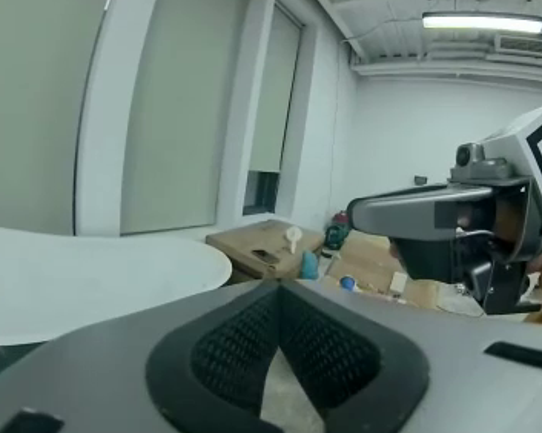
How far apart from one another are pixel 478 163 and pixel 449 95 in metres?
3.57

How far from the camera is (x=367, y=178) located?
127.26 inches

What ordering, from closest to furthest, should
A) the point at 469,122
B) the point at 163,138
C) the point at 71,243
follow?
the point at 71,243 < the point at 163,138 < the point at 469,122

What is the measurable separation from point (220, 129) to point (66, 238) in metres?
1.22

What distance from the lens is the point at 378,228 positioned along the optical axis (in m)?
0.17

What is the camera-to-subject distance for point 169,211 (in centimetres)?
152.9

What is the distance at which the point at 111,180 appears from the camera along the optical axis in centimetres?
102.7

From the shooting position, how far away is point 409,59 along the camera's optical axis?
97.39 inches

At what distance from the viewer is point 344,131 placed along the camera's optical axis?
299.4cm

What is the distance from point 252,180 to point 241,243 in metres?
1.28

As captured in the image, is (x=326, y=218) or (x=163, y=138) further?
(x=326, y=218)

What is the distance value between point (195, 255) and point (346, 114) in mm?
2768

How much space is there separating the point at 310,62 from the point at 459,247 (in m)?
2.49

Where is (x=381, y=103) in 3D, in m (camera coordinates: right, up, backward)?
(1.650, 1.601, -2.930)

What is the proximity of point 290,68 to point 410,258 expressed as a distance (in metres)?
2.44

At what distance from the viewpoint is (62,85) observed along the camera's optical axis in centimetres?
76.3

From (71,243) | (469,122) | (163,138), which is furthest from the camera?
(469,122)

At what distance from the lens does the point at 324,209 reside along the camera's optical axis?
3054mm

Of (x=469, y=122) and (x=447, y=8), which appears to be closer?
(x=447, y=8)

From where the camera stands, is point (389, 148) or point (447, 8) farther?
point (389, 148)

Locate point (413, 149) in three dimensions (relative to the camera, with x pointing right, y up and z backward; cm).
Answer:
(200.2, 85.6, -283.0)

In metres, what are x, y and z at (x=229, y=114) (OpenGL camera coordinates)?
(-0.324, 0.772, -1.638)

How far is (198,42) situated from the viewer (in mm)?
1244
